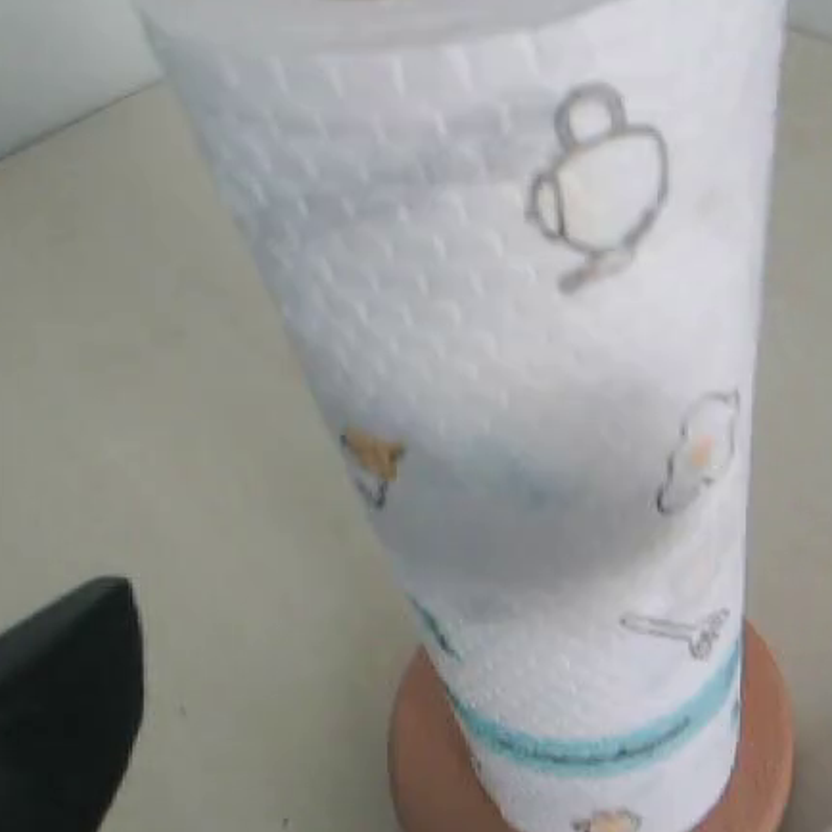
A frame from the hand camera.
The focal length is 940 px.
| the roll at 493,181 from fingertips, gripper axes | 0.4 cm left, 5.7 cm up, 0.6 cm forward |
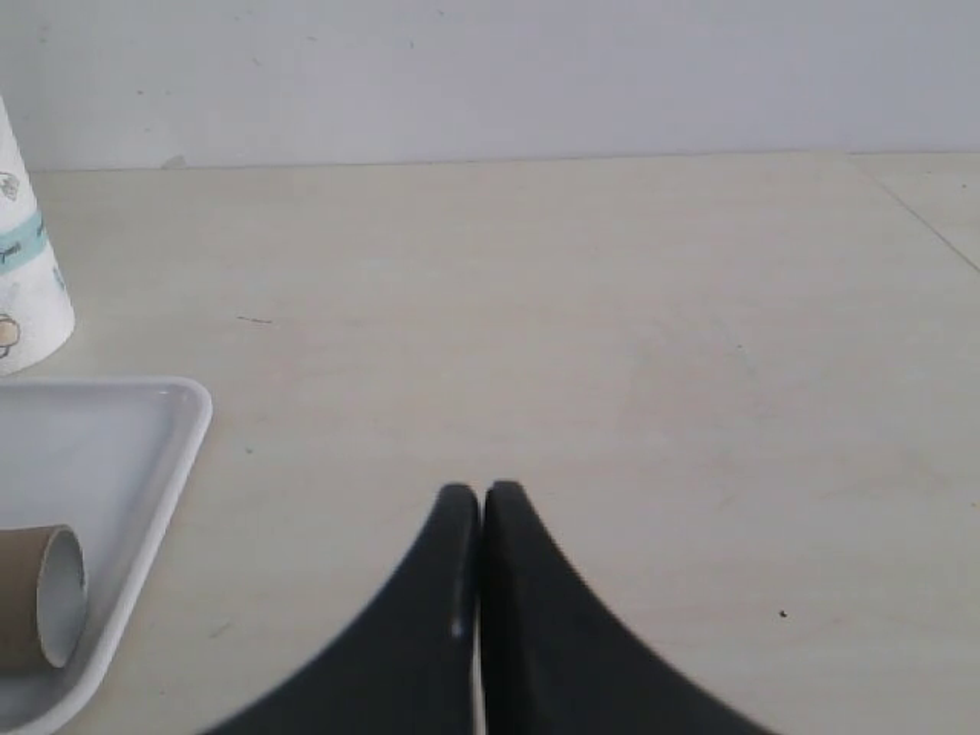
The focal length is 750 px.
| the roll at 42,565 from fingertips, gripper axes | 14.4 cm left, 8.6 cm down, 10.7 cm forward |
